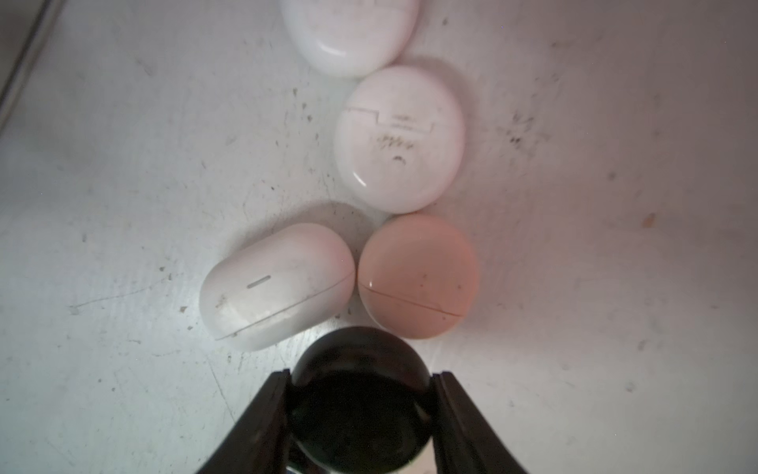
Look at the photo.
- the held black case at column 361, row 414 distance to camera: 8 centimetres
- the oval white case at column 276, row 287 measured length: 6 centimetres
- the round white case at column 399, row 139 depth (from camera): 9 centimetres
- required jaw opening for the oval white case at column 276, row 287: 4 centimetres
- the oval white case at column 276, row 287 distance to camera: 10 centimetres
